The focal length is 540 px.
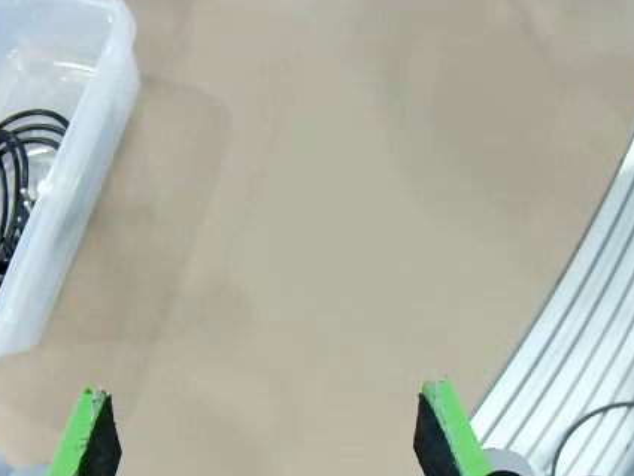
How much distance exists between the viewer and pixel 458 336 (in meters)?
0.454

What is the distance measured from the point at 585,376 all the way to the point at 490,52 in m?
0.391

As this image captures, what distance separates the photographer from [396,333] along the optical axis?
453 mm

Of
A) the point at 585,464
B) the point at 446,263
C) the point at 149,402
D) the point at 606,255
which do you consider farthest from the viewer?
the point at 606,255

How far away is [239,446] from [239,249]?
17.0 cm

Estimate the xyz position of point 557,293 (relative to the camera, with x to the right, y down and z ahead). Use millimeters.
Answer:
(293, 64, 613)

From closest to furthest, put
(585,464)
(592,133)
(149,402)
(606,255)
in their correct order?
(149,402) < (592,133) < (585,464) < (606,255)

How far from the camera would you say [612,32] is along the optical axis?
0.539 meters

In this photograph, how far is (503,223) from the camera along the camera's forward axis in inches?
18.86

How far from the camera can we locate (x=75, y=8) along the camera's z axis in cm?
41.6

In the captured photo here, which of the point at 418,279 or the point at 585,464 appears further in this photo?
the point at 585,464

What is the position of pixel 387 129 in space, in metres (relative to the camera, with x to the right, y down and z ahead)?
(0.066, -0.102, 0.498)

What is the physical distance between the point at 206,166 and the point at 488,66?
0.986ft

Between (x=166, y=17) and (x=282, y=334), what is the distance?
35.1cm

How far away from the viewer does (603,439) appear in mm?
572

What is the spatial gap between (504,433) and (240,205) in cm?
39.3

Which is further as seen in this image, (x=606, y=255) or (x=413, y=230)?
(x=606, y=255)

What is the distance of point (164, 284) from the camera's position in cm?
45.9

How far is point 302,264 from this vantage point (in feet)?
1.528

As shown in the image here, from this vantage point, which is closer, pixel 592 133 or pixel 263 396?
pixel 263 396

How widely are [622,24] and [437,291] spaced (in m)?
0.409

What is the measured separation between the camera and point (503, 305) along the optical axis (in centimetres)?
46.1

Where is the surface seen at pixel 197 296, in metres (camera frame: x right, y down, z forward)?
(-0.103, 0.050, 0.457)
